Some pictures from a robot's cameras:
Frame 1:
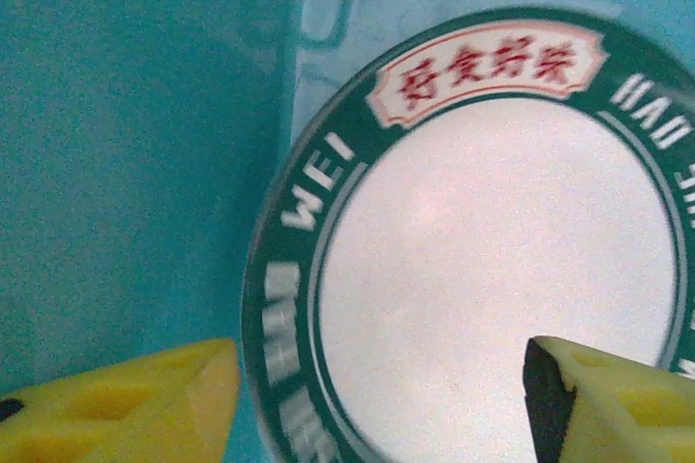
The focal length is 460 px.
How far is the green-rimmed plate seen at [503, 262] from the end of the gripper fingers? roughly 8.7 cm
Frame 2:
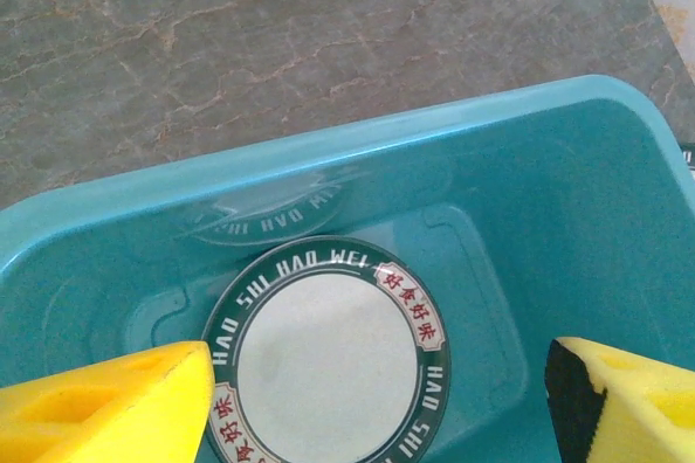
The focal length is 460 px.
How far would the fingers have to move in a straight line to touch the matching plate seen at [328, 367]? Around 24.9 cm, I'd say.
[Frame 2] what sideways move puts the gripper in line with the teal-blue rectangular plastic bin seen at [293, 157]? Should be 3.2 cm to the left.
